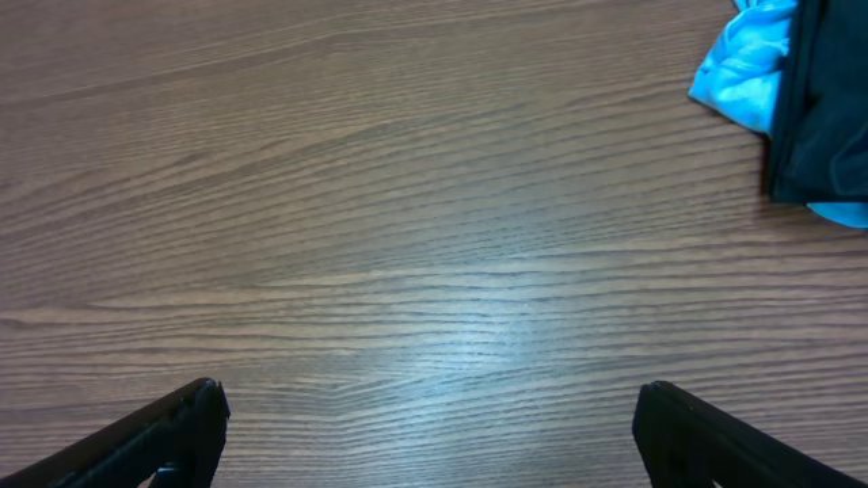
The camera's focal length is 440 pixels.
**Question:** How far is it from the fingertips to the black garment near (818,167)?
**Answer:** Something like 25.6 cm.

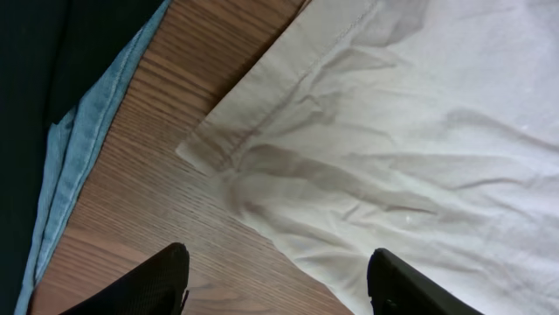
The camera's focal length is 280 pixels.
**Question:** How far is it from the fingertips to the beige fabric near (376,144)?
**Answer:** Something like 13.3 cm.

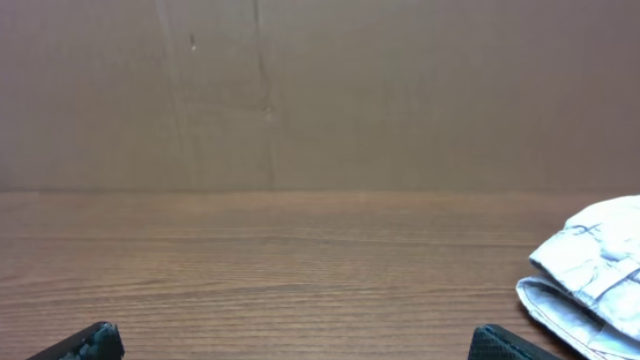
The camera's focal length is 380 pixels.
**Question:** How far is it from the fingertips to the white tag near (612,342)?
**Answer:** Something like 30.2 cm.

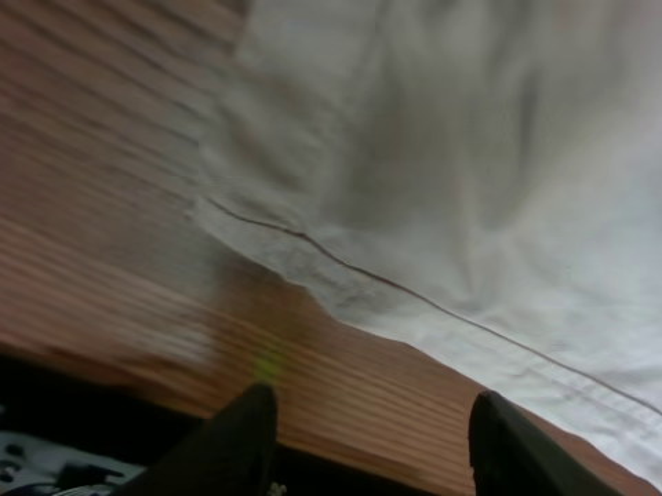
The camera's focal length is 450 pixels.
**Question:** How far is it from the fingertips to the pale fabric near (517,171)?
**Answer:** Something like 7.1 cm.

